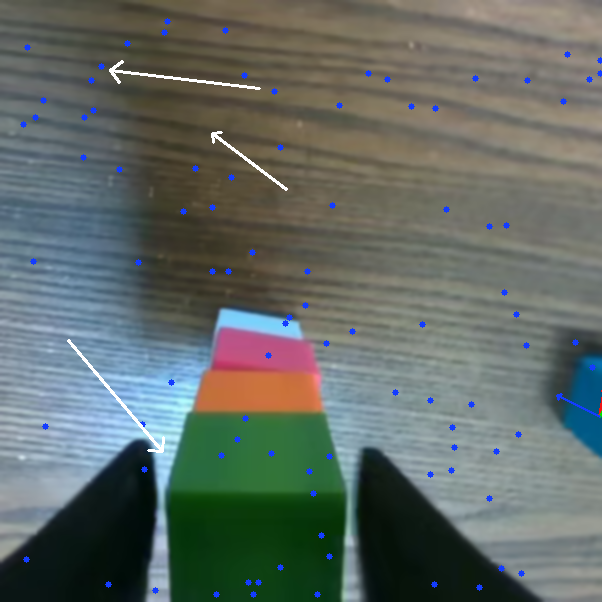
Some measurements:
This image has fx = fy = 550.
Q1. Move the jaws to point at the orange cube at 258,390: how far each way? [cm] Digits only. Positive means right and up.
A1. [0.1, 0.6]

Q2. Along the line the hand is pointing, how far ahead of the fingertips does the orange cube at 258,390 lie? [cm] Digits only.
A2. 1.7

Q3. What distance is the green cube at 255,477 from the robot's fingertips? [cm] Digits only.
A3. 1.8

